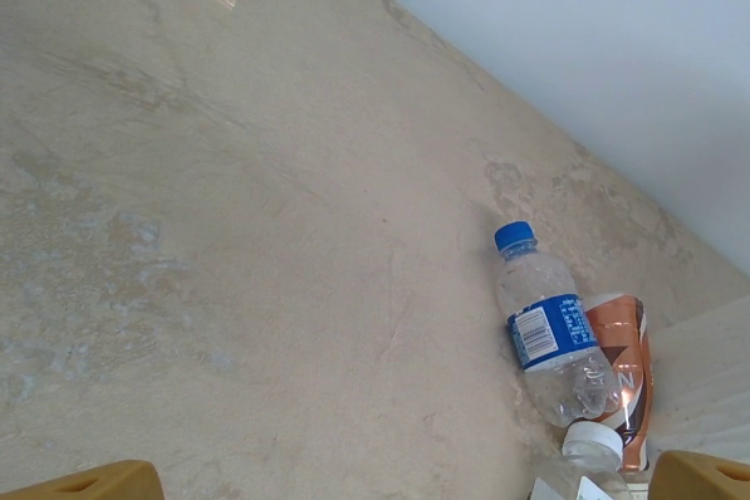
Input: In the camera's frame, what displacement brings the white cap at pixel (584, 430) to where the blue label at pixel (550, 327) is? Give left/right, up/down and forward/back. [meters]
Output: 0.028 m left; 0.075 m up; 0.009 m back
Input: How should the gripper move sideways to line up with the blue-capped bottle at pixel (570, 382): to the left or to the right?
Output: right
